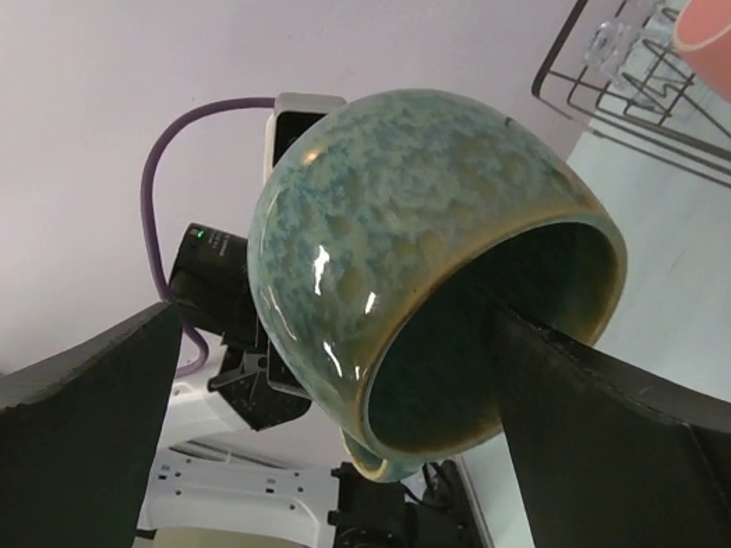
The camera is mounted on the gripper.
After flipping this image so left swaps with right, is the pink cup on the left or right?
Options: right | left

left

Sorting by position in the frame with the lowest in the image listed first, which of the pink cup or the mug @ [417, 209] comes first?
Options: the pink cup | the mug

the mug

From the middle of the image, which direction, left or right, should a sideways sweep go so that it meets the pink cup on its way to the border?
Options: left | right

right

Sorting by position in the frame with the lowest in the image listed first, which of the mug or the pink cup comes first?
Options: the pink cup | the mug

the mug

